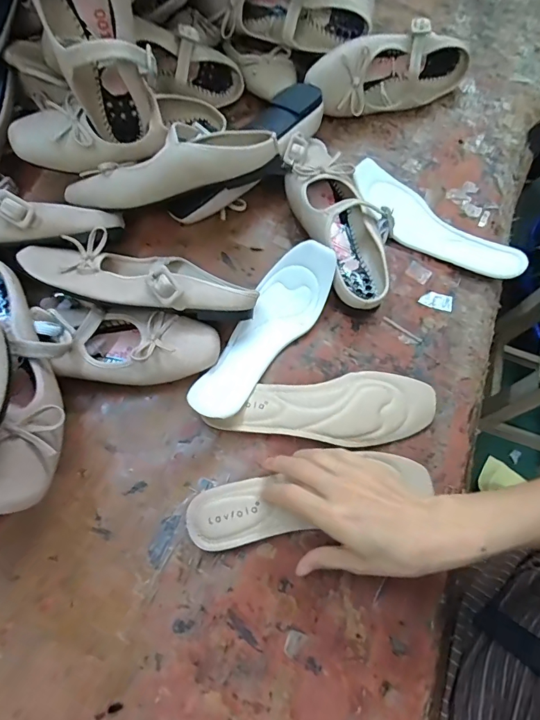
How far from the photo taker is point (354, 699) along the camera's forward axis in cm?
34.1

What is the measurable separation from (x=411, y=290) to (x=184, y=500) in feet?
1.133

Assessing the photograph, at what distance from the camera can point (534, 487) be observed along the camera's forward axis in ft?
1.110

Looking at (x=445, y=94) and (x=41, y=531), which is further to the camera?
(x=445, y=94)

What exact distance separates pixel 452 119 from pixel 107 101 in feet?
1.538

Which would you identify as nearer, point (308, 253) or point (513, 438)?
point (308, 253)

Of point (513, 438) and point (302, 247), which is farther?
point (513, 438)

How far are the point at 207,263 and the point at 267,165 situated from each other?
12.9cm

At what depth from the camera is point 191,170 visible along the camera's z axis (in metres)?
0.426

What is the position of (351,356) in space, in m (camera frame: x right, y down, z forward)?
(0.090, -0.004, 0.460)

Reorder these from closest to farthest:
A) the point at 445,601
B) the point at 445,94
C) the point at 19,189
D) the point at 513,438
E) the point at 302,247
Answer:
1. the point at 445,601
2. the point at 302,247
3. the point at 19,189
4. the point at 445,94
5. the point at 513,438

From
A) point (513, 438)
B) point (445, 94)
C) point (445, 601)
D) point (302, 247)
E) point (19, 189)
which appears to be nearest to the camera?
point (445, 601)

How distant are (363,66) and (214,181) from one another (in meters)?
0.282

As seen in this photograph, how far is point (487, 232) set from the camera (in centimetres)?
52.7

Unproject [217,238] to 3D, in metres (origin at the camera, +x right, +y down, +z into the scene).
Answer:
(-0.064, -0.148, 0.506)

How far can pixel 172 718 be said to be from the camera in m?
0.333

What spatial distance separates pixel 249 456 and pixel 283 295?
179mm

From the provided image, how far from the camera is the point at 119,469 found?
403 mm

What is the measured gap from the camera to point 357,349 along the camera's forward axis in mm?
463

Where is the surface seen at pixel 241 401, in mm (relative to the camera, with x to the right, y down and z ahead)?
(-28, 41, 417)

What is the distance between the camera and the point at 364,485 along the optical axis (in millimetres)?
337

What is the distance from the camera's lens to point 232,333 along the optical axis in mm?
458

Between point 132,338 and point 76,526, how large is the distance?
0.626 ft
